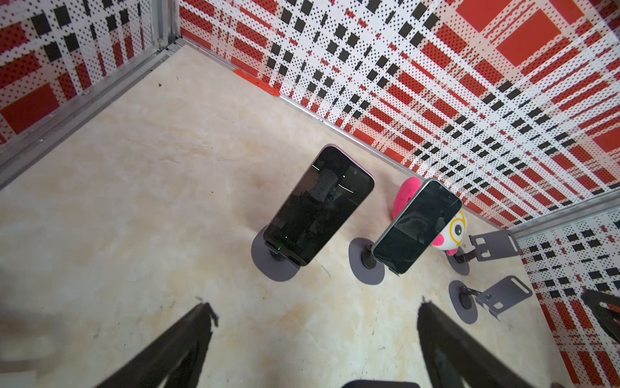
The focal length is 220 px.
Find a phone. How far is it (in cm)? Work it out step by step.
Position in the image: (334, 186)
Edges: (278, 252), (354, 161)
Span in pixels = √((354 − 278)² + (252 − 161)²) = 119 px
Actual span ≈ 14.6 cm
Depth = focal length × actual span / span in pixels = 220 × 14.6 / 119 = 27.0 cm
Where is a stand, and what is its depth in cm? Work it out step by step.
Position in the image: (276, 267)
Edges: (254, 238), (288, 279)
Span in pixels = √((288 − 254)² + (279 − 238)²) = 53 px
Actual span ≈ 7.8 cm
Depth = focal length × actual span / span in pixels = 220 × 7.8 / 53 = 32.4 cm
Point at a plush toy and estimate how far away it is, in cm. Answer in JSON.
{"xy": [449, 240], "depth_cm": 47.8}
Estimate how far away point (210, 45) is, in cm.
50.8
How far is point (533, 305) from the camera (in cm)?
61.7
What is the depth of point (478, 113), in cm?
53.8
